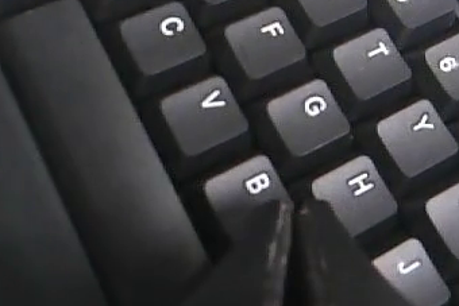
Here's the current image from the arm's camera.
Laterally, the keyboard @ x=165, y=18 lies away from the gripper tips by 1 inch left.
